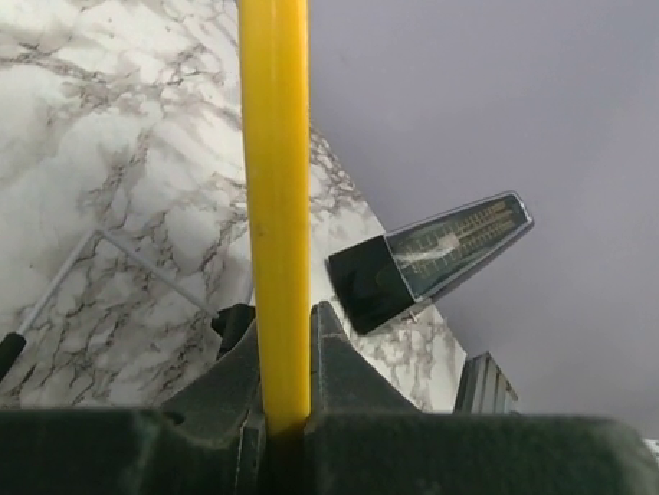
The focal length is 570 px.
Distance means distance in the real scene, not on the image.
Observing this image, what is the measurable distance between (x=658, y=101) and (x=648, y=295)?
0.845 feet

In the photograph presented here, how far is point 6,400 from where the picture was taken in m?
0.267

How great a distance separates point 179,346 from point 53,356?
0.091m

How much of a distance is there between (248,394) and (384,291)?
0.492 meters

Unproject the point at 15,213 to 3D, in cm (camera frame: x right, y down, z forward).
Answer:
(-18.2, -2.0, 32.3)

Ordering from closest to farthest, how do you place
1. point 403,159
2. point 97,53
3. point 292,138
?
point 292,138
point 97,53
point 403,159

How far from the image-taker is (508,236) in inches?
21.71

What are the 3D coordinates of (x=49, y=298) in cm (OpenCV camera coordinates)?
(-15.6, 2.8, 31.2)

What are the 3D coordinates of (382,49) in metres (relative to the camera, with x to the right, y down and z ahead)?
(0.074, -0.278, 0.790)

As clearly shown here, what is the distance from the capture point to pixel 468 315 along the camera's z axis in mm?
855

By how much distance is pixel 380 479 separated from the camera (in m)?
0.033

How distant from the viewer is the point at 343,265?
0.593 m

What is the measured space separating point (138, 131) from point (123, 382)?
0.219 m

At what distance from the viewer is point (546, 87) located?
0.735 m

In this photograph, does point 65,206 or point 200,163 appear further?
point 200,163

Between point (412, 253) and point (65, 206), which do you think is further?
point (412, 253)

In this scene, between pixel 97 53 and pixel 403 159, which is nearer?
pixel 97 53

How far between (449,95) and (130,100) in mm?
462

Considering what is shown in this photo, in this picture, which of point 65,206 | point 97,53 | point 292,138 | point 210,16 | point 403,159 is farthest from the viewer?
point 403,159

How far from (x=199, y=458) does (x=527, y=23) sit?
0.789 metres

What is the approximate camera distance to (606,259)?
2.522ft

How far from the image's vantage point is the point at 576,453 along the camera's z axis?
0.034 m

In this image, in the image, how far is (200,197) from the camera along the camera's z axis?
0.482 meters
